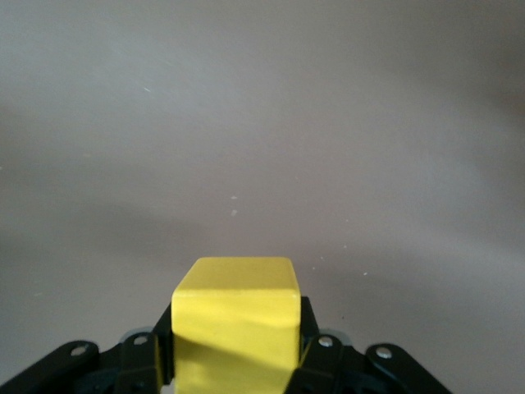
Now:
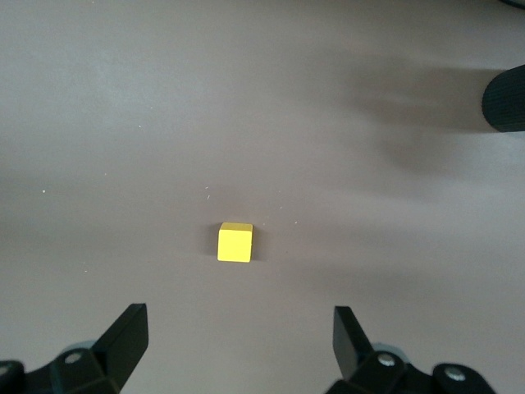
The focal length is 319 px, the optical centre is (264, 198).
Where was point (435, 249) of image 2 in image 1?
out of view
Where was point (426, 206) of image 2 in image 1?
out of view
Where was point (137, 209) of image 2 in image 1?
[123, 213]
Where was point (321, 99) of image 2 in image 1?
[439, 79]
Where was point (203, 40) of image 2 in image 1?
out of view
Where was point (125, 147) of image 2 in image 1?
[120, 116]
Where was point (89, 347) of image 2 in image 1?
on the gripper
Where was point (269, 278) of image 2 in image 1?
hidden
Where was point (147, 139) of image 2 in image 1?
[153, 108]
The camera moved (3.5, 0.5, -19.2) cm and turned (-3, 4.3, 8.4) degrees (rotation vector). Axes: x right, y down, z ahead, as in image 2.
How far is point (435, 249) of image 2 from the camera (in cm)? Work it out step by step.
In image 1: out of view, so can't triangulate
Depth by eye: about 53.4 cm
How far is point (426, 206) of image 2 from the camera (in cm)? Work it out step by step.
In image 1: out of view, so can't triangulate
Depth by eye: about 52.2 cm
